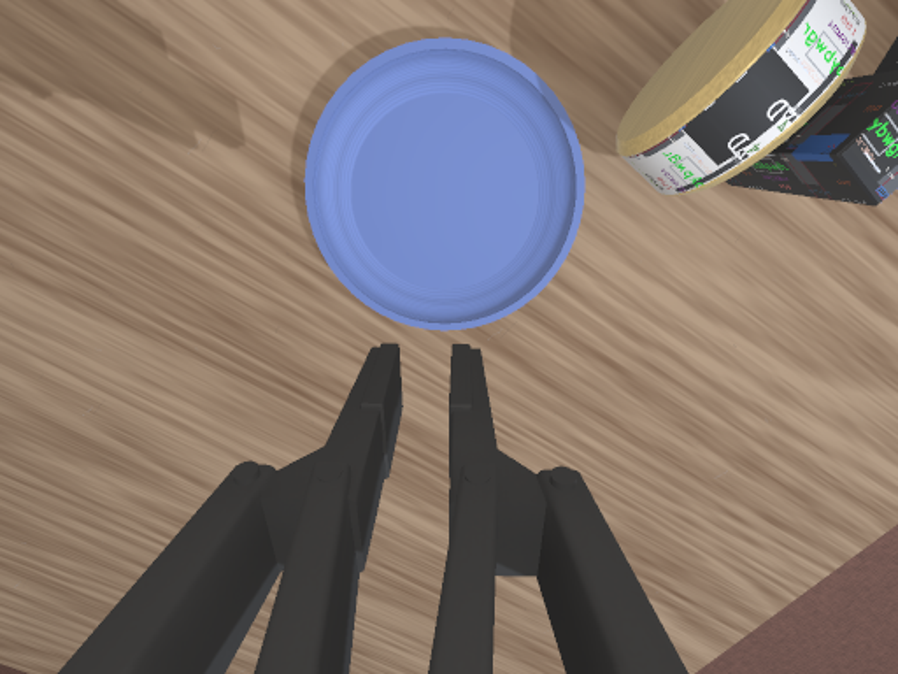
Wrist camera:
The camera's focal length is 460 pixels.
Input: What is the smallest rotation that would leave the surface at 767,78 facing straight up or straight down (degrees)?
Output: approximately 8 degrees
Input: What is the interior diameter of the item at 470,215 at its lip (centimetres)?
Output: approximately 13.5 centimeters
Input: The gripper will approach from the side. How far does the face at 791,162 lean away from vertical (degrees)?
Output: approximately 0 degrees
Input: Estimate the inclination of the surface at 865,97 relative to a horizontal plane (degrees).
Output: approximately 90 degrees
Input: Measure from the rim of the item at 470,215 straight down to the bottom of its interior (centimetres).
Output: approximately 0.9 centimeters
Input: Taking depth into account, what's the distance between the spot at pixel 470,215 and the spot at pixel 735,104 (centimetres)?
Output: approximately 12.6 centimeters
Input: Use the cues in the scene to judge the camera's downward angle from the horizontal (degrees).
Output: approximately 67 degrees
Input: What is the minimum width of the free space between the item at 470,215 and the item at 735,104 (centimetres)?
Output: approximately 1.7 centimeters
